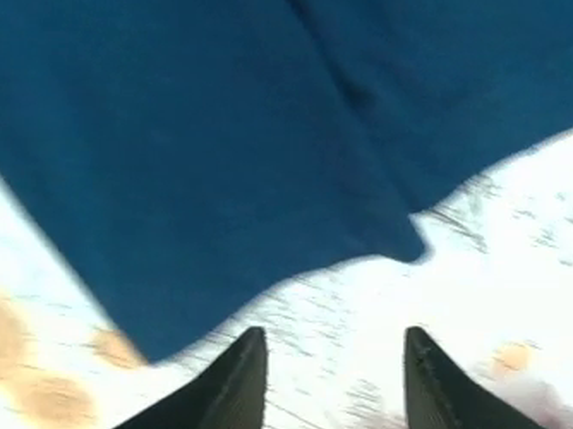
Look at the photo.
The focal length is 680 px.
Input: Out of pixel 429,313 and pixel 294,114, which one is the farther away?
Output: pixel 429,313
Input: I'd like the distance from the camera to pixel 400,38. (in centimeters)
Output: around 19.9 centimetres
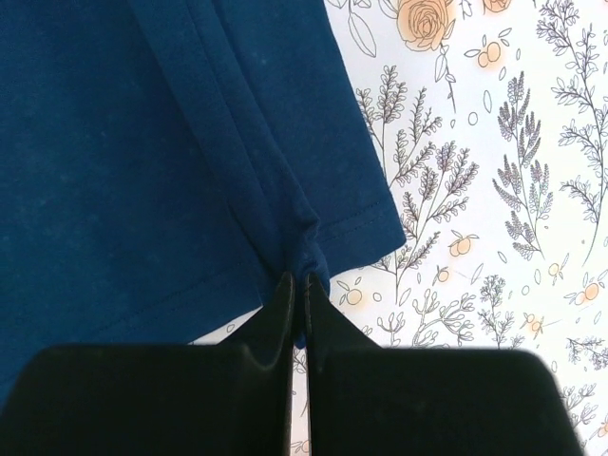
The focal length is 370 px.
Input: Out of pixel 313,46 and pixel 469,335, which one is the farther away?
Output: pixel 469,335
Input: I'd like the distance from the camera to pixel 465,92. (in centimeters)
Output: around 18.4 centimetres
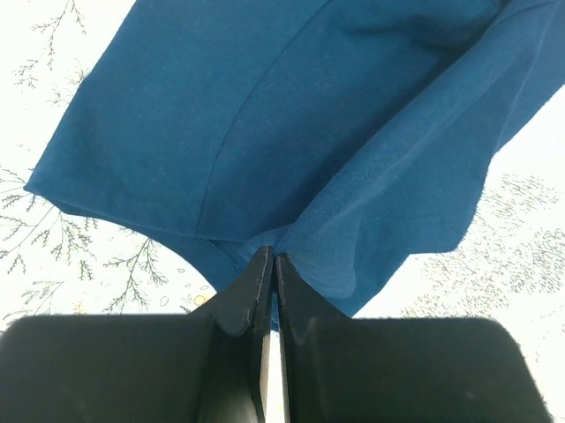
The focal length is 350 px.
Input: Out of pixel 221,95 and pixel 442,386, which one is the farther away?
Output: pixel 221,95
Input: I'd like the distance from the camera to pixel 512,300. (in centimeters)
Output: around 25.8 centimetres
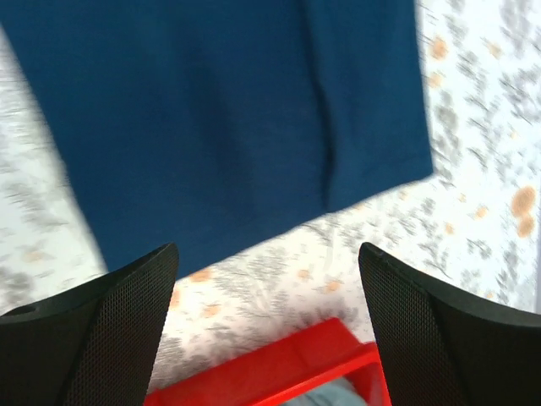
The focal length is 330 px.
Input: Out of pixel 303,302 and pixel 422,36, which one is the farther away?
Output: pixel 303,302
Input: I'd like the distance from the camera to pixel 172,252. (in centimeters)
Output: around 14.3 centimetres
